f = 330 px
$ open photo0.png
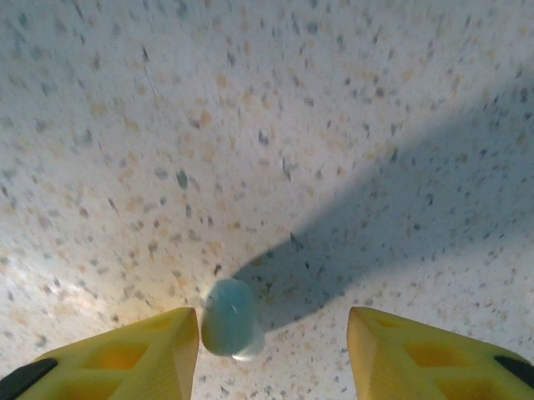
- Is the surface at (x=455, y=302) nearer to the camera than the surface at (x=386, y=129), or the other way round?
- The surface at (x=386, y=129) is nearer the lens.
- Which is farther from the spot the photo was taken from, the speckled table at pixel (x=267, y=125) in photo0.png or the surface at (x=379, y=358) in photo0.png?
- The speckled table at pixel (x=267, y=125) in photo0.png, by depth.
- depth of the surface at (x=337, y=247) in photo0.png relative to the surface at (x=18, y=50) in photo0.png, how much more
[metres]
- Approximately 0.031 m.
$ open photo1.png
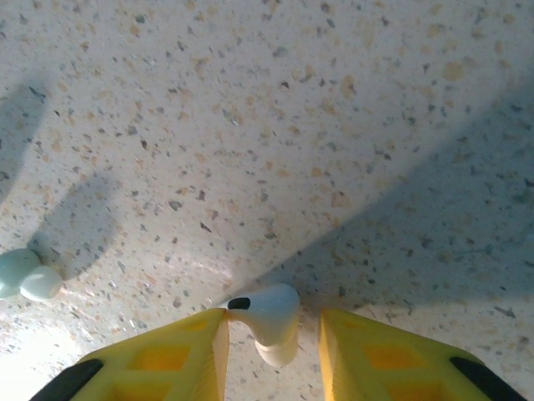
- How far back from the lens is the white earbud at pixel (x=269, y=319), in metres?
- It's about 0.089 m away.
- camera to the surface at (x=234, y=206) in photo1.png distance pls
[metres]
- I'd say 0.098 m.
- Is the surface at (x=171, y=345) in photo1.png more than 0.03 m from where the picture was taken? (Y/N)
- Y.
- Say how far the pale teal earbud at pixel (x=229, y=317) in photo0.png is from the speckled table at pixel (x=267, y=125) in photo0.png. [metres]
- 0.057 m
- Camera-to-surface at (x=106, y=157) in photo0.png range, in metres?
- Somewhere near 0.087 m.
